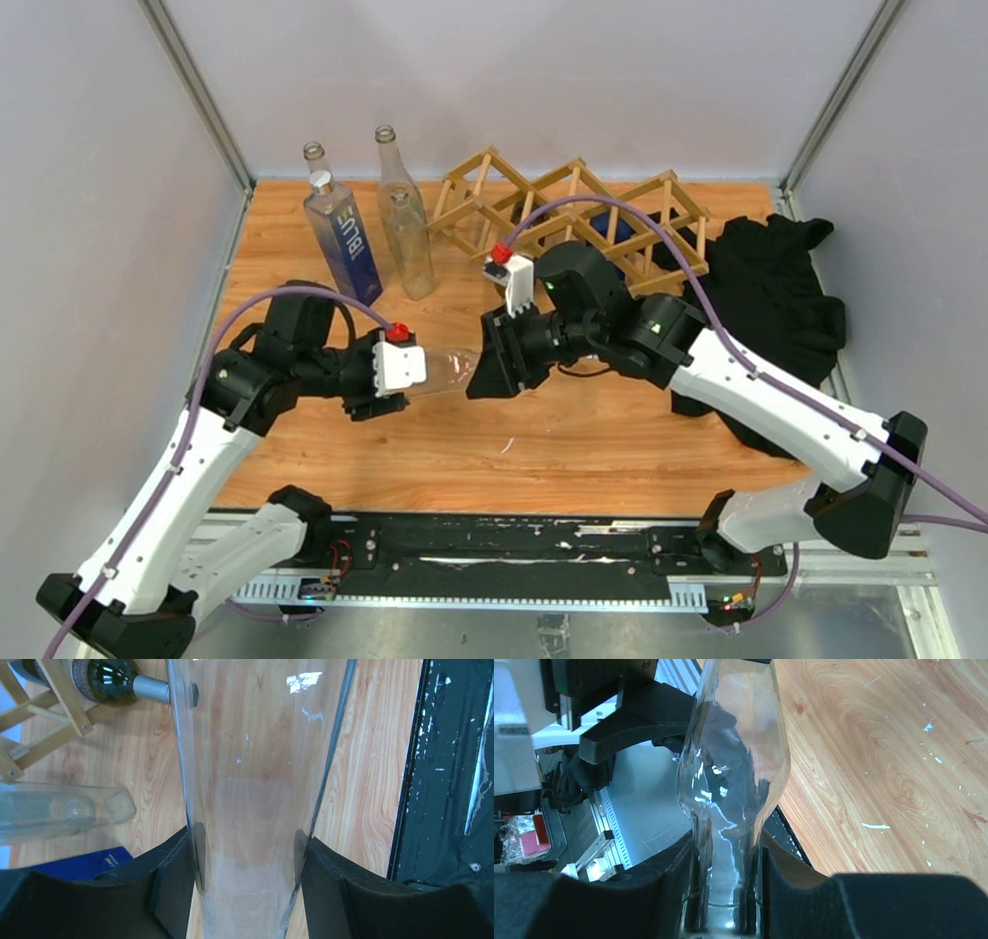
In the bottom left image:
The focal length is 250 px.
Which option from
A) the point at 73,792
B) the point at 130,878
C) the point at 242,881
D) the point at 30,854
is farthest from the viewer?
the point at 30,854

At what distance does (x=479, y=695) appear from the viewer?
0.285 metres

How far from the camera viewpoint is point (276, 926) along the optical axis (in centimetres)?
13.8

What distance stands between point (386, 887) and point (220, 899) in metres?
0.083

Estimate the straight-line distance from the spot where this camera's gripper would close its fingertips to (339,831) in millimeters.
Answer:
219

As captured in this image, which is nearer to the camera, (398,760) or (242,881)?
(242,881)

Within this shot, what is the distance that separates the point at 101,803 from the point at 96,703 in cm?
15.0

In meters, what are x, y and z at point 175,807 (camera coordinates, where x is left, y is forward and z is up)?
(0.123, 0.407, -0.009)

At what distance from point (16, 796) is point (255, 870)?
0.305 m

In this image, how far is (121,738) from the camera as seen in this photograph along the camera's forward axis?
0.437 meters

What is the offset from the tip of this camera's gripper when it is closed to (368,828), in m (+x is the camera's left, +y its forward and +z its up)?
(-0.151, 0.173, -0.016)

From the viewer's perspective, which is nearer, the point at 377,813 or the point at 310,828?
the point at 310,828

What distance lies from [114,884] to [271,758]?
0.061 meters

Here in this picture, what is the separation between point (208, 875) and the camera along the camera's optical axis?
0.119 metres

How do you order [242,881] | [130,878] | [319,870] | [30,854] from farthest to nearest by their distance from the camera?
[30,854] > [242,881] > [319,870] > [130,878]

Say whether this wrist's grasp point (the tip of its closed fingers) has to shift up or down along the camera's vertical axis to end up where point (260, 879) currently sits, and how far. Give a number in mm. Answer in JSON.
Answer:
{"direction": "down", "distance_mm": 18}

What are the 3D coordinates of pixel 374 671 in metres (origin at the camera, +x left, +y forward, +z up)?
(-0.157, 0.319, 0.166)

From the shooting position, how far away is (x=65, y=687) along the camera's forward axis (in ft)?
1.018

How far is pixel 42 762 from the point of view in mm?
493

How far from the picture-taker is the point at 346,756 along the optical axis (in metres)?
0.330

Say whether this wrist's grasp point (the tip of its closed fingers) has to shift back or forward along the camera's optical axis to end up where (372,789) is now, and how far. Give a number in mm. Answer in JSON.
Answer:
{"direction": "forward", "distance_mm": 172}

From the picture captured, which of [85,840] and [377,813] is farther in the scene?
[85,840]

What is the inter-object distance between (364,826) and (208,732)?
0.293 metres

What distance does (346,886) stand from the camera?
7.0 cm

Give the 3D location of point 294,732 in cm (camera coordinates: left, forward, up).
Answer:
(-1.5, 8.6, 2.3)

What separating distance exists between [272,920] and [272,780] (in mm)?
82

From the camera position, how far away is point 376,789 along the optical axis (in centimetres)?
31.9
